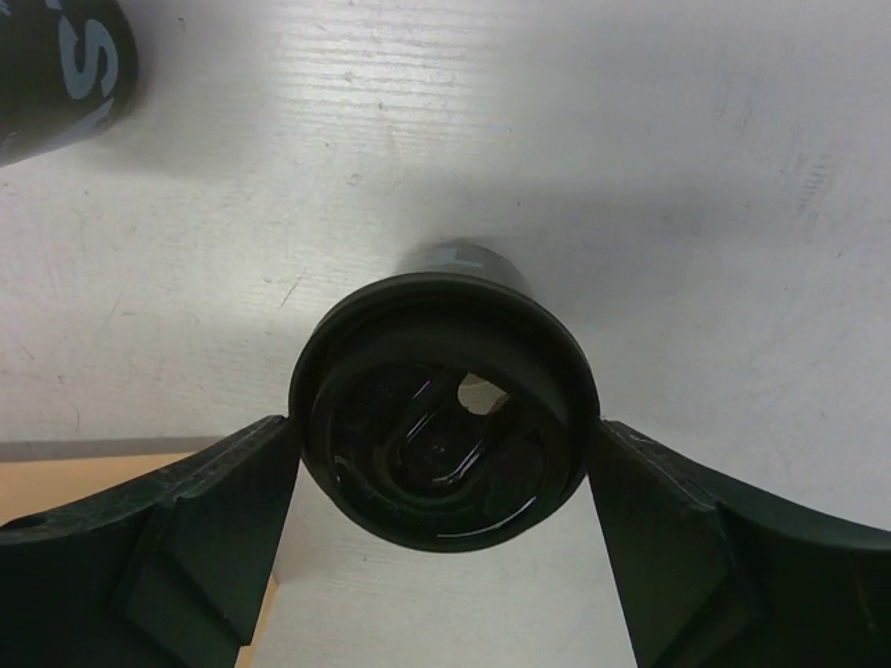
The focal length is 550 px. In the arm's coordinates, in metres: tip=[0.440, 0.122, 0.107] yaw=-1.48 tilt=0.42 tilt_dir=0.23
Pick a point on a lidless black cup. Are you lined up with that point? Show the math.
Lidless black cup: pixel (447, 409)
Where the gripper would land: (431, 401)
Error right in the image ≈ 0.004 m
Error up in the image ≈ 0.002 m
Image right, in the arm's axes = (cos(yaw), sin(yaw)) = (cos(-1.48), sin(-1.48)) = (0.091, -0.996)
Image up, in the arm's axes = (-sin(yaw), cos(yaw)) = (0.996, 0.091)
Move = error right · image right + error up · image up = 0.004 · (0.091, -0.996) + 0.002 · (0.996, 0.091) = (0.002, -0.004) m
Goal = tip + move = (0.440, 0.122) + (0.002, -0.004) = (0.442, 0.118) m
Length of the move = √(0.002² + (-0.004)²) = 0.004 m
Lined up (within 0.02 m)? 0.004 < 0.02, so yes
